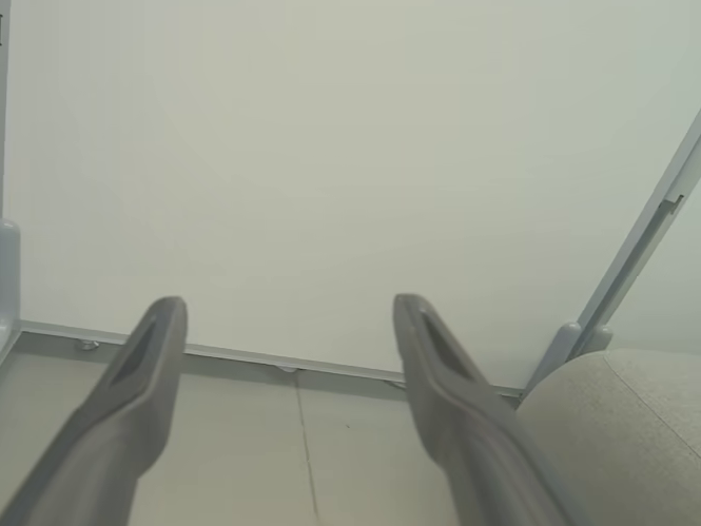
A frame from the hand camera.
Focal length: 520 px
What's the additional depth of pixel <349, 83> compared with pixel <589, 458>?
3.7 in
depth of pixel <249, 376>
36.5 in
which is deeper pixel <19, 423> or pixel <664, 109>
pixel <664, 109>
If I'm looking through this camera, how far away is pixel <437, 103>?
28.4 in
